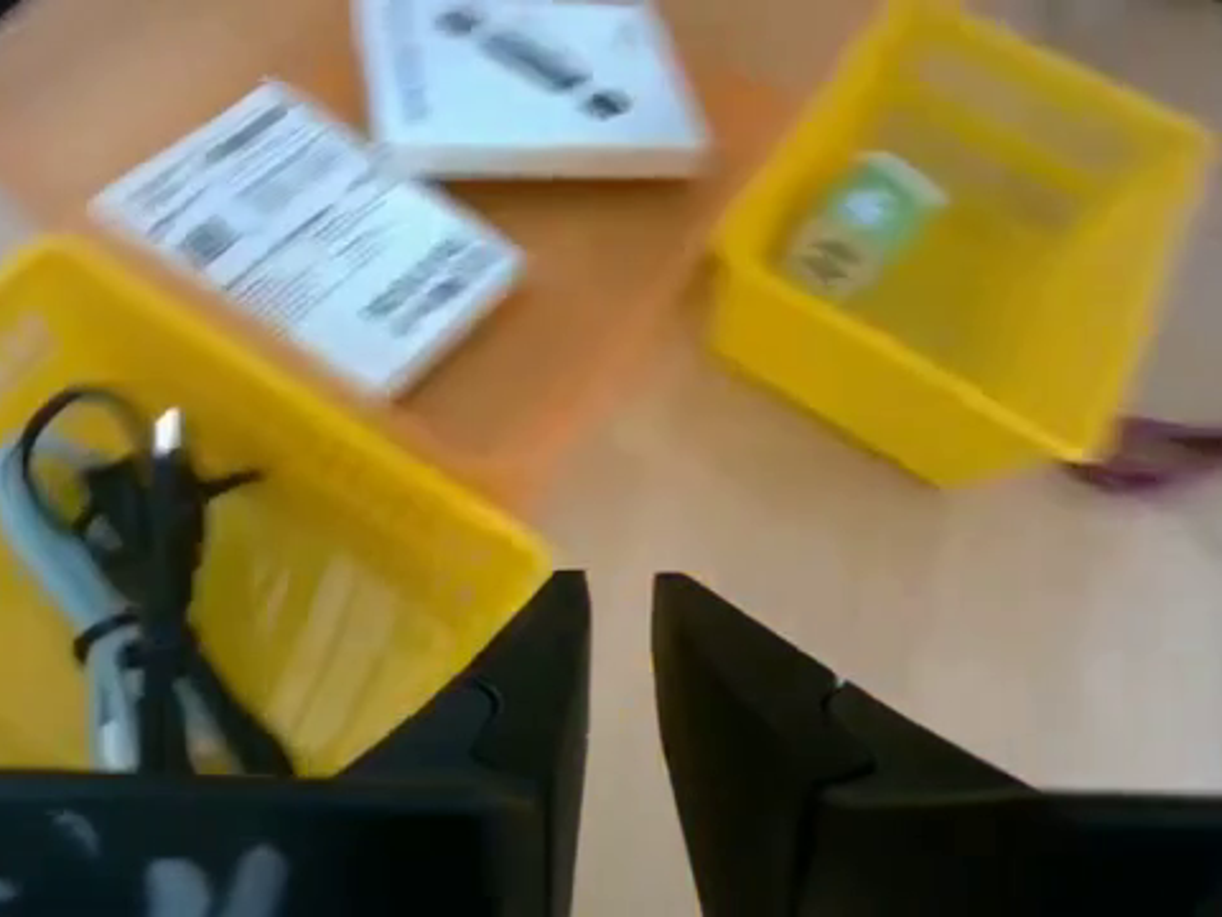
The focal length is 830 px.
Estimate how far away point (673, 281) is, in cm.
27.6
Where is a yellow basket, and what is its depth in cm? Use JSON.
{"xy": [1080, 207], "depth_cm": 29.4}
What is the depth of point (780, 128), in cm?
30.8
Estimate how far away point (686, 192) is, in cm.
29.4
